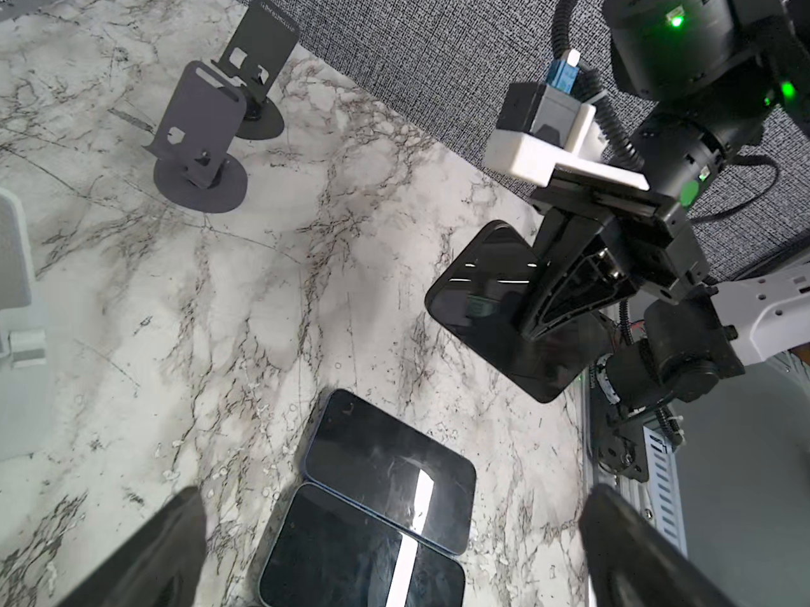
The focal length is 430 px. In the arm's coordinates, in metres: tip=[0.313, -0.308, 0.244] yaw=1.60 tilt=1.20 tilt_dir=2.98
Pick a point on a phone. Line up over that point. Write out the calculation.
Phone: at (350, 576)
Spot straight below the gripper: (222, 598)
Offset right in the image ≈ 0.079 m
Offset up in the image ≈ 0.012 m
Image right, in the arm's axes = (cos(yaw), sin(yaw)) = (cos(1.60), sin(1.60)) = (-0.029, 1.000)
Image up, in the arm's axes = (-sin(yaw), cos(yaw)) = (-1.000, -0.029)
Move = offset right × image right + offset up × image up = 0.079 × (-0.029, 1.000) + 0.012 × (-1.000, -0.029) = (-0.014, 0.079) m
Goal = tip + move = (0.313, -0.308) + (-0.014, 0.079) = (0.299, -0.229) m
Length of the move = √((-0.014)² + 0.079²) = 0.080 m
Lined up before the move (within 0.02 m)? 0.080 ≥ 0.02, so no
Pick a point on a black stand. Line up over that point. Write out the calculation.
Black stand: at (253, 58)
Spot straight below the gripper: (222, 598)
Offset right in the image ≈ -0.076 m (measured parallel to the ground, though from here the point appears right of the landing spot)
Offset up in the image ≈ 0.412 m
Image right, in the arm's axes = (cos(yaw), sin(yaw)) = (cos(1.60), sin(1.60)) = (-0.029, 1.000)
Image up, in the arm's axes = (-sin(yaw), cos(yaw)) = (-1.000, -0.029)
Move = offset right × image right + offset up × image up = -0.076 × (-0.029, 1.000) + 0.412 × (-1.000, -0.029) = (-0.410, -0.088) m
Goal = tip + move = (0.313, -0.308) + (-0.410, -0.088) = (-0.097, -0.396) m
Length of the move = √((-0.410)² + (-0.088)²) = 0.419 m
Lined up before the move (within 0.02 m)? 0.419 ≥ 0.02, so no
